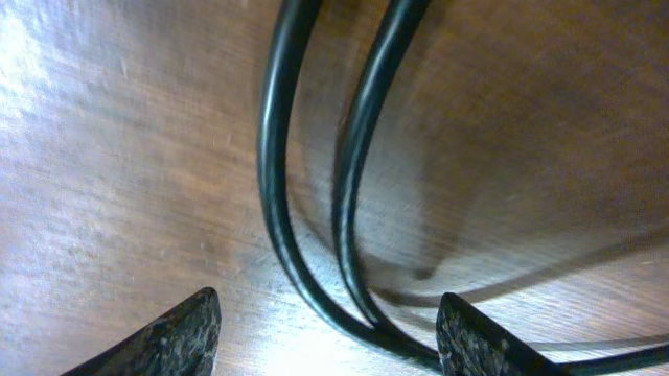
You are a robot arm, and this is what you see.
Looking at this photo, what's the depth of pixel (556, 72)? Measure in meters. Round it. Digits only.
0.07
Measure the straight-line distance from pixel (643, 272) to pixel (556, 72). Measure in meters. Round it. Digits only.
0.08
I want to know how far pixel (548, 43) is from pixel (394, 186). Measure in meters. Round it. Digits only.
0.04
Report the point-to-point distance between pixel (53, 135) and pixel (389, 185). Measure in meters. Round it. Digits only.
0.08
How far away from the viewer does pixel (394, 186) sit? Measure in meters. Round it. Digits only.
0.08
